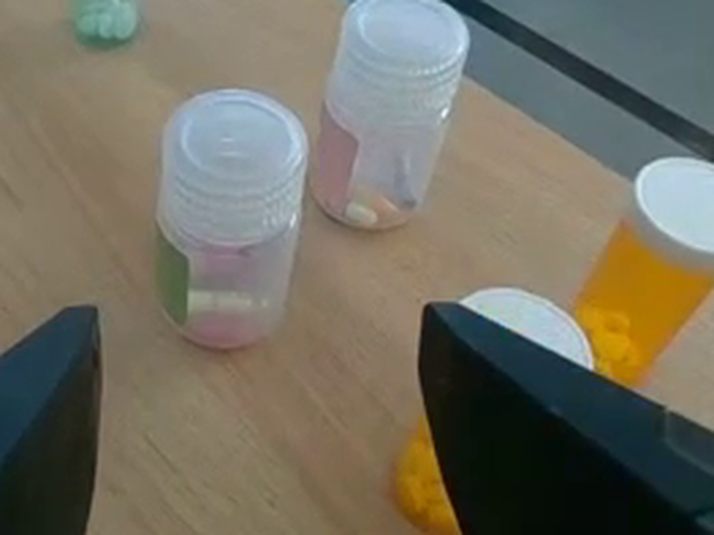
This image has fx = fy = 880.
how far away is pixel <335, 186> from the camera in this shot Approximately 9.8 inches.
From the camera's point of view, how much farther is pixel <623, 99> than pixel <498, 234>? 61.7 inches farther.
quick check: pixel <566, 4> or pixel <88, 438> closer to cam? I'd say pixel <88, 438>.
I'm wondering how far pixel <335, 186> is from pixel <498, 234>. Around 2.0 inches.
What's the depth to pixel <395, 210>? Around 10.0 inches.
I'd like the distance from the camera to pixel <604, 386>. Looks like 3.5 inches.
Determine the distance from pixel <88, 438> to pixel <395, 210>. roughly 6.7 inches
